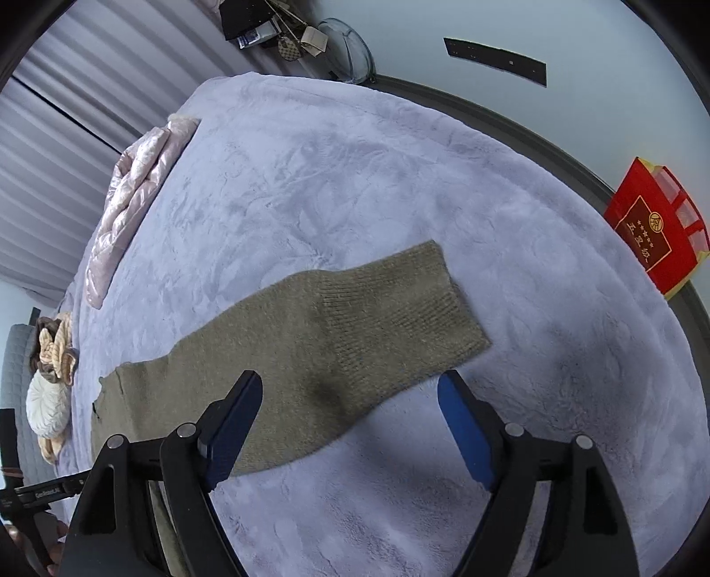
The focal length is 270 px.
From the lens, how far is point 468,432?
0.078m

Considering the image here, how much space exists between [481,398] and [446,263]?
7.9 centimetres

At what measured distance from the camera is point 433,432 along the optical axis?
124mm

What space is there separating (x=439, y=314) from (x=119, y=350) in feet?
1.613

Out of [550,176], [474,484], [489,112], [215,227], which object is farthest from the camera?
[489,112]

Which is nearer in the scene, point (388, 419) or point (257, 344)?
point (388, 419)

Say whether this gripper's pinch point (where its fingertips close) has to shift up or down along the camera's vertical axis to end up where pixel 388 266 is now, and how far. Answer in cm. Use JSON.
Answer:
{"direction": "up", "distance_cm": 5.9}

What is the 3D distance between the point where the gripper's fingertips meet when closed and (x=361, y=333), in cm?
3.2

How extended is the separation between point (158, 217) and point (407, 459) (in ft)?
1.708

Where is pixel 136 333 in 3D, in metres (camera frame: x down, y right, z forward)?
(0.047, -0.318, 0.318)

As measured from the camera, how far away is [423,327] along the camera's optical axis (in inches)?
5.64

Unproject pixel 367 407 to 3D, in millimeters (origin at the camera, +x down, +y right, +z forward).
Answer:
(56, 10, 140)

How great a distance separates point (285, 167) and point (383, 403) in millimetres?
234

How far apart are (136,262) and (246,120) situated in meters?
0.318

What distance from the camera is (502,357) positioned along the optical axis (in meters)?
0.124

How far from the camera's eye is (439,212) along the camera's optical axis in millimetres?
165

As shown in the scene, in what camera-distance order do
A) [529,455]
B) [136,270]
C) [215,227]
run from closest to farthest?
[529,455]
[215,227]
[136,270]

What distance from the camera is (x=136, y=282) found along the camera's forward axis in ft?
1.176

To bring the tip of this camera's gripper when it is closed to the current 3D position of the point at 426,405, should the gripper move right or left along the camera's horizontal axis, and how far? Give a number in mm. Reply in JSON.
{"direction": "right", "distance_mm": 39}

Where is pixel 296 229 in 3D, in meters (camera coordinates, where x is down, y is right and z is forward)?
(-0.059, -0.042, 0.213)

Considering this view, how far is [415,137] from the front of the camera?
7.50 inches

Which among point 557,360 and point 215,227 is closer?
point 557,360

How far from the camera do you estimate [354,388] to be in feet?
0.475

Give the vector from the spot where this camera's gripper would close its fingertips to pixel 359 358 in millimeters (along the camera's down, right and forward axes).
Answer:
(-6, 5, 20)

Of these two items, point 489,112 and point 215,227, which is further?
point 489,112

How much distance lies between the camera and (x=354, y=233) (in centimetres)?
19.1

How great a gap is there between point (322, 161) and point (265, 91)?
0.912ft
